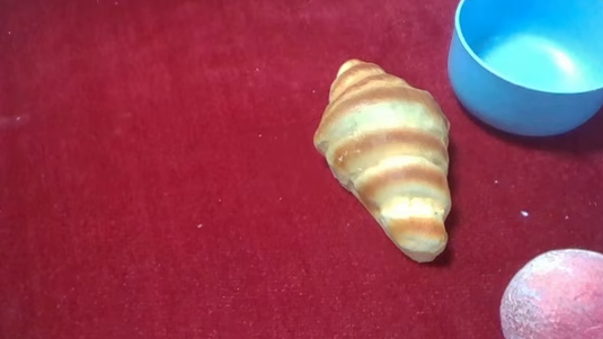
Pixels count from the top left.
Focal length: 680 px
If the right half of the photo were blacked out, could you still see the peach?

no

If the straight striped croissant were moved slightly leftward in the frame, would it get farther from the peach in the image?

yes

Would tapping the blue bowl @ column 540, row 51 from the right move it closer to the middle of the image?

yes

